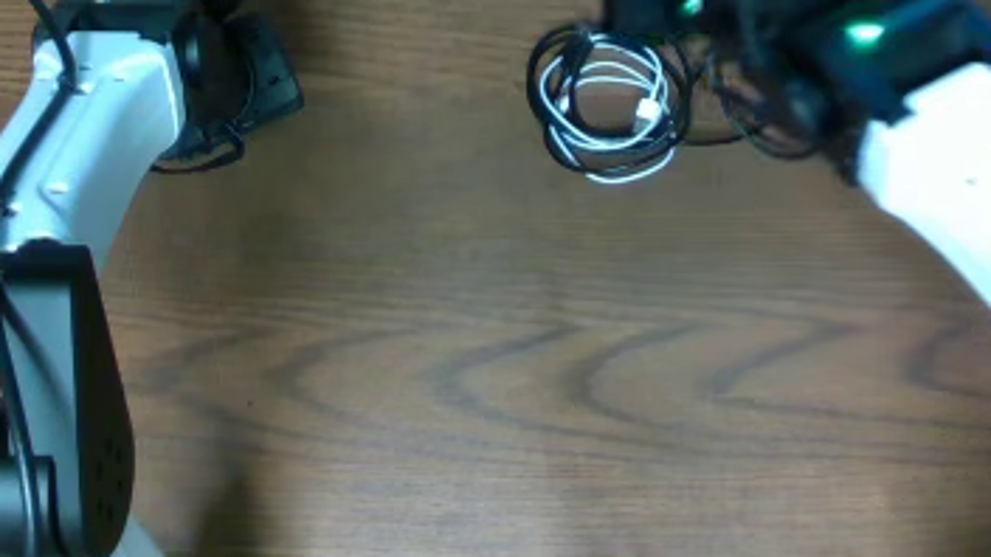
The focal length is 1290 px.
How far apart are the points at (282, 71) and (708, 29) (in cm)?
30.1
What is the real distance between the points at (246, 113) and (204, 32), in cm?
16.1
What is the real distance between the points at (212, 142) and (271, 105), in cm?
4.7
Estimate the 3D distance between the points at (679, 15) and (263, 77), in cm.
29.4
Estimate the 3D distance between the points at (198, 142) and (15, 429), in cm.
38.0
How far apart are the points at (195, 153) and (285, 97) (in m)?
0.080
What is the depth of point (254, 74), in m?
0.824
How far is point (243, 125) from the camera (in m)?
0.824
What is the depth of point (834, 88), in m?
0.520
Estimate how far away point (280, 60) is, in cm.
82.4
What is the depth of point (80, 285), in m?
0.467
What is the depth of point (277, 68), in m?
0.824
